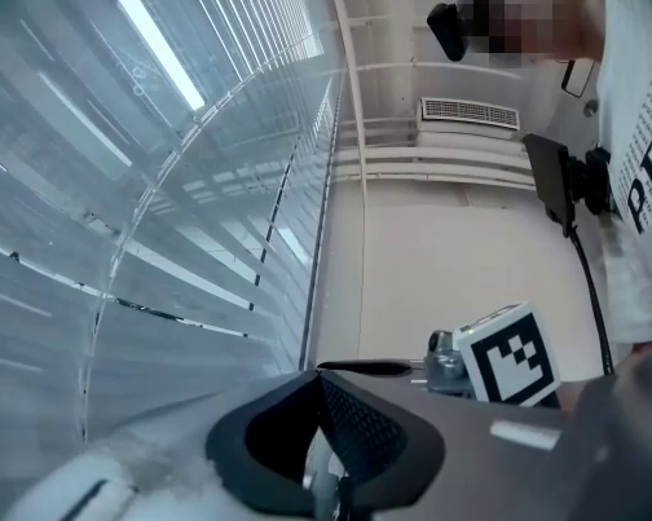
The estimated depth of pixel x=391, y=273 from the camera is 1.50 meters.
The estimated depth of pixel x=423, y=318 from the camera is 1.32 meters.
The estimated depth of pixel x=430, y=269 from the camera is 1.48 meters.
The estimated depth of pixel x=480, y=237 from the camera is 1.56 meters.
The estimated depth of pixel x=405, y=100 from the camera is 1.50 meters.
